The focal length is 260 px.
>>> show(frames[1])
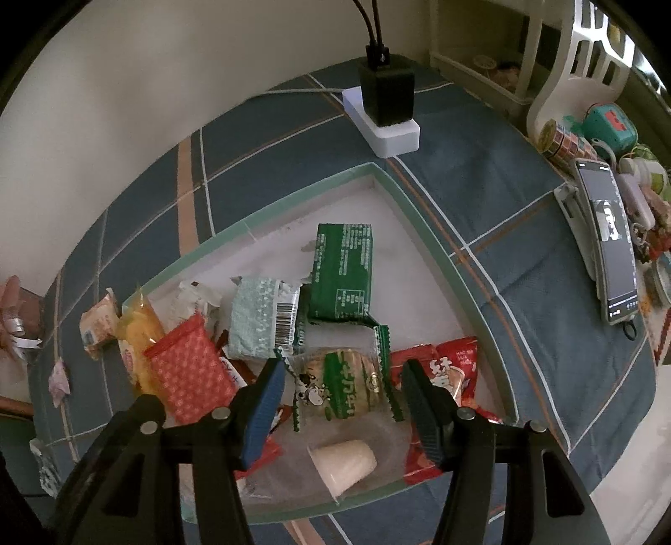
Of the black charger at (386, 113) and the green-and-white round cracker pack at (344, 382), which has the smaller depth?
The green-and-white round cracker pack is the nearer one.
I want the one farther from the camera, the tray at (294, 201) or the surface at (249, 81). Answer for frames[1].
The surface at (249, 81) is the more distant one.
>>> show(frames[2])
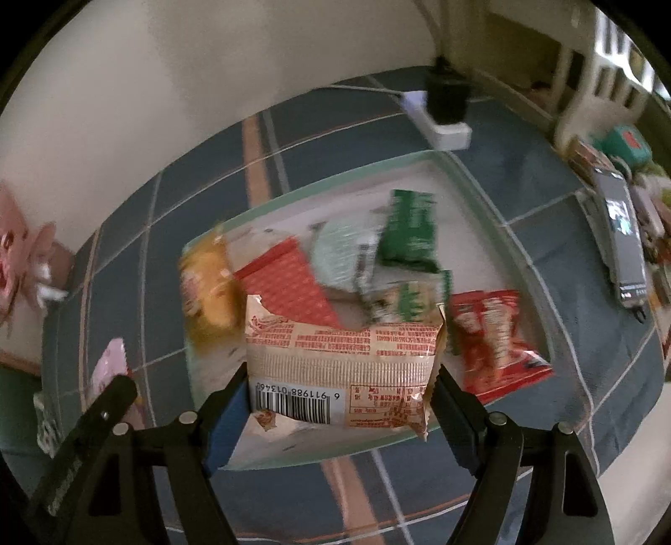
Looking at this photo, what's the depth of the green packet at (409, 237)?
About 20.1 cm from the camera.
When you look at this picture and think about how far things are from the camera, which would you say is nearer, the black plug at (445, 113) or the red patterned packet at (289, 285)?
The red patterned packet, I think.
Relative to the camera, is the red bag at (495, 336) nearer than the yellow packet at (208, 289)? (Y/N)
Y
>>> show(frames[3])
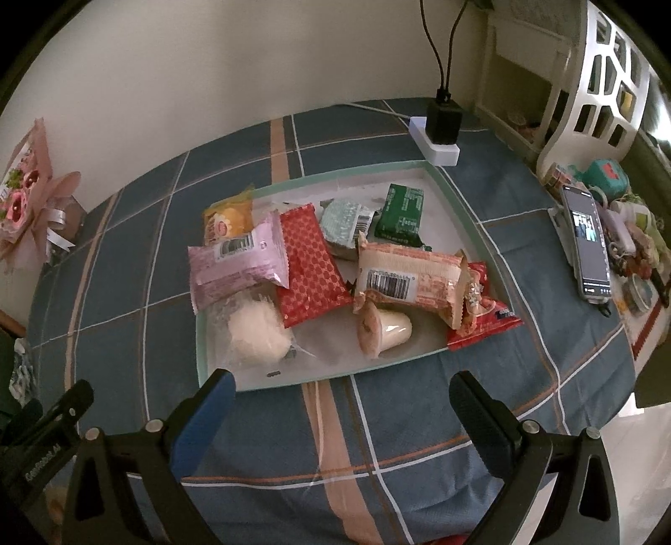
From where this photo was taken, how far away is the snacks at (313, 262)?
About 22.7 cm from the camera.
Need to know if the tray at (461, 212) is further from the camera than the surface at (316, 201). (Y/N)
N
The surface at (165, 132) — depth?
About 37.9 cm from the camera.
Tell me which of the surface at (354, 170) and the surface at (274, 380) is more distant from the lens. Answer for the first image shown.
My answer is the surface at (354, 170).
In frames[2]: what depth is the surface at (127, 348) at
26.0 cm, roughly.
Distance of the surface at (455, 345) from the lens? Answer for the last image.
It's about 19.3 cm away.
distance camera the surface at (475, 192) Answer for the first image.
The depth is 20.9 cm.
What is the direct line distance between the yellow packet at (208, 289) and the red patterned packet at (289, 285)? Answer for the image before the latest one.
My estimate is 7.3 cm.
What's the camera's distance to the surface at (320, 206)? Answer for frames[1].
I'd estimate 22.3 cm.
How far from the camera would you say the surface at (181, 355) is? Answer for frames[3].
It's roughly 23.9 cm from the lens.
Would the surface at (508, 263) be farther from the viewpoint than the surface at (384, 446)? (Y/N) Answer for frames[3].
Y
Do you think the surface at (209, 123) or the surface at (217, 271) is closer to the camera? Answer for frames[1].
The surface at (217, 271) is closer.
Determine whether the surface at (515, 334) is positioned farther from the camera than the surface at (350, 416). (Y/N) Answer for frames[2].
Y
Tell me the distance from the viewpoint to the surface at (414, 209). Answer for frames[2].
Looks like 20.8 cm.
